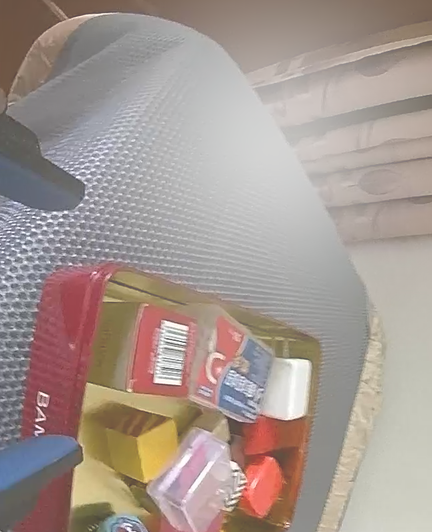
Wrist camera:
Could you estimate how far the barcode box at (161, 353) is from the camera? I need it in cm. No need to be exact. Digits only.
20
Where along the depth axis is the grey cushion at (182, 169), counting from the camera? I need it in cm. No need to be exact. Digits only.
30
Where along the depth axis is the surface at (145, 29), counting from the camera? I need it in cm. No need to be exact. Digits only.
36
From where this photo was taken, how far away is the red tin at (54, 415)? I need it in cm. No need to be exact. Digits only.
17
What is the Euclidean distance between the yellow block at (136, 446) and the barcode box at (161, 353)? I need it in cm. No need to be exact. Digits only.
6
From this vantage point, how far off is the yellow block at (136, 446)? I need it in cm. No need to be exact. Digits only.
21
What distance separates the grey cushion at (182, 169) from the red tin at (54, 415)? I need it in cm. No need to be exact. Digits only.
20
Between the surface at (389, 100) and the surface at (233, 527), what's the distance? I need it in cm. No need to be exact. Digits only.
67
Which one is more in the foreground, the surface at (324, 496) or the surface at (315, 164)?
surface at (324, 496)
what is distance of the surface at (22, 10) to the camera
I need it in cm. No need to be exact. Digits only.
78
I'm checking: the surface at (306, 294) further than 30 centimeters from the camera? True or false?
True.
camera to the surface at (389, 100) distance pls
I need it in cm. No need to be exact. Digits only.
62
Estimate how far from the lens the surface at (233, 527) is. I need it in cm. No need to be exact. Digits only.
29
